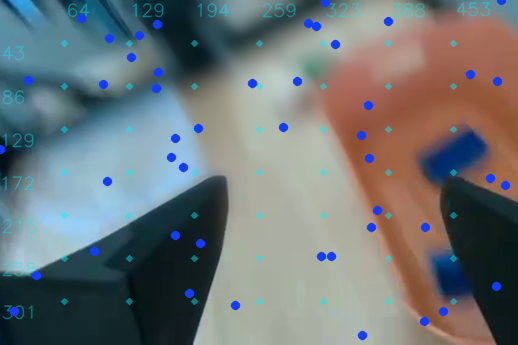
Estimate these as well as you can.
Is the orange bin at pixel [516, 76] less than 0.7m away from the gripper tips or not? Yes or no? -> yes
